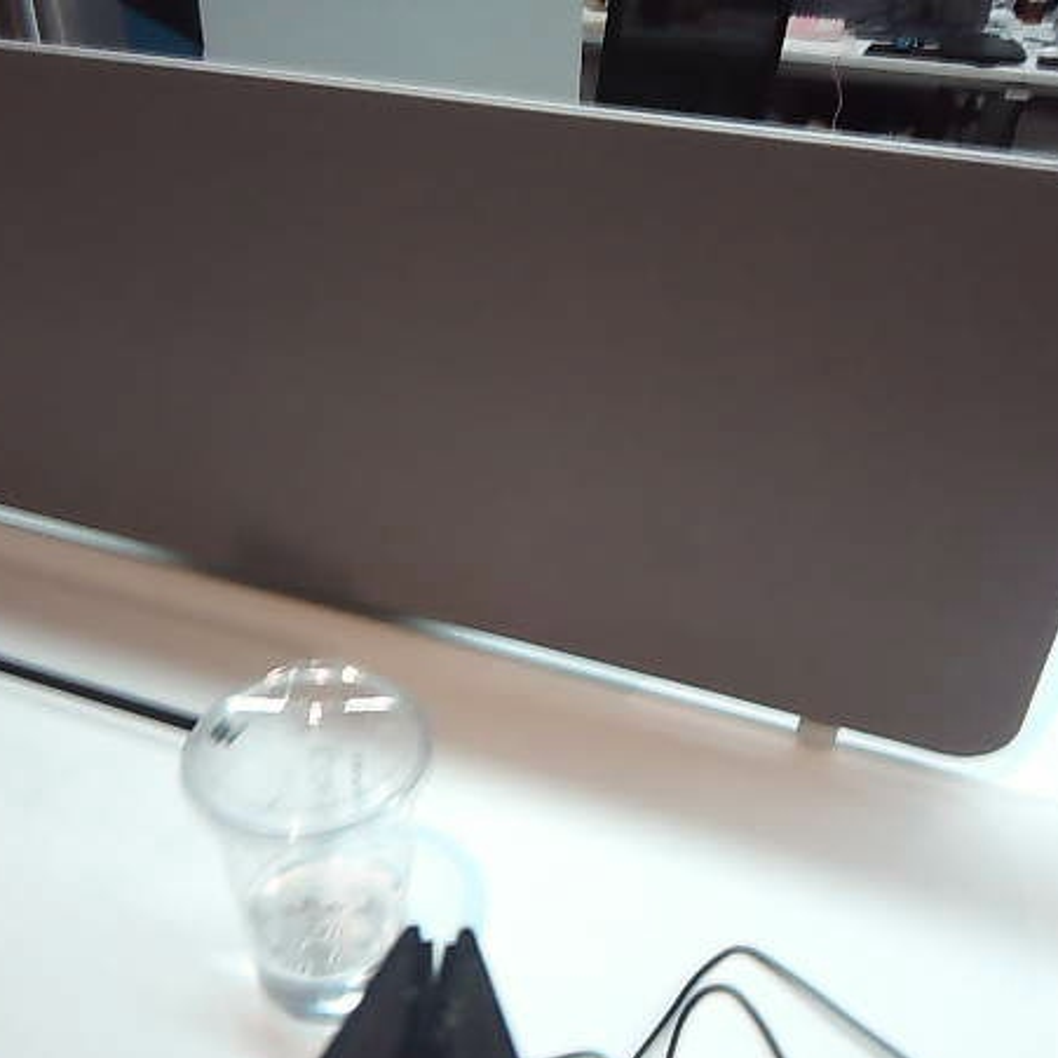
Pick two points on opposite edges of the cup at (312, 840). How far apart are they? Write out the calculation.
Real span ≈ 7.7 cm
Edges: (228, 874), (411, 801)
Span in the image = √((411 − 228)² + (874 − 801)²) = 197 px
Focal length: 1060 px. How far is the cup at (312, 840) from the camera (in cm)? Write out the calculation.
Depth = focal length × real span ÷ span in the image = 1060 × 7.7 ÷ 197 = 41.4 cm
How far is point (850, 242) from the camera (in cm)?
46.6
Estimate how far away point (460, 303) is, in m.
0.554
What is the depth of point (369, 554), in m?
0.684
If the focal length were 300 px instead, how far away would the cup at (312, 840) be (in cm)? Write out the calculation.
Depth = focal length × real span ÷ span in the image = 300 × 7.7 ÷ 197 = 11.7 cm
